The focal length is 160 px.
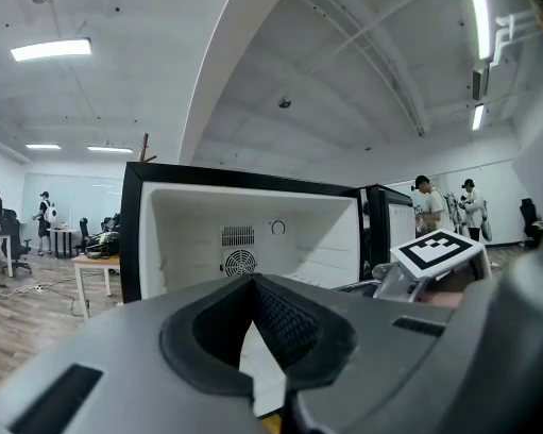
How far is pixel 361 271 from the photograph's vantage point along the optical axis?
31.7 cm

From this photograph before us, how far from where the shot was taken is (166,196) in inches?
6.22

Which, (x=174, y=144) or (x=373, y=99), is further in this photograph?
(x=174, y=144)

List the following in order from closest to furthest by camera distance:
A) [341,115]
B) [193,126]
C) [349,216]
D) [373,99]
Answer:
[349,216]
[193,126]
[373,99]
[341,115]

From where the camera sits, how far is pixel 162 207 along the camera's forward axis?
7.05 inches

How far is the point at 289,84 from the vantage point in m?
2.255

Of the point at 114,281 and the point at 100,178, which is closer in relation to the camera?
the point at 114,281

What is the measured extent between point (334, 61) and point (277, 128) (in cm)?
196.6

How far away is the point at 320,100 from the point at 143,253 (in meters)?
3.630

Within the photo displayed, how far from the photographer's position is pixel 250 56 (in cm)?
164.1

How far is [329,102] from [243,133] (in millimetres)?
2103

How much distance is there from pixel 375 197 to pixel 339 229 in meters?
0.100

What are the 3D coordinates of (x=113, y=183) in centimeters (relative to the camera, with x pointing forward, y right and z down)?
(289.1, -405.7, -77.1)

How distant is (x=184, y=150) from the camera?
1.843m

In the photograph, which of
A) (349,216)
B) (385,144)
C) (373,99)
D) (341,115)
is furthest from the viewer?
(385,144)

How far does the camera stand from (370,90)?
7.689 feet

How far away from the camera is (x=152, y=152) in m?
3.737

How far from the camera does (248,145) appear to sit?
13.631 ft

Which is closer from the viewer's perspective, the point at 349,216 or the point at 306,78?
the point at 349,216

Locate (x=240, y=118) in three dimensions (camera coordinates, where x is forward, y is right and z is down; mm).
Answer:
(3050, -627, -2142)

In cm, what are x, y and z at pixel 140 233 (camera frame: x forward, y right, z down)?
(13.2, -13.1, 2.0)

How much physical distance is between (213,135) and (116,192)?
298.3 centimetres

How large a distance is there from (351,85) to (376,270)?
3493 mm
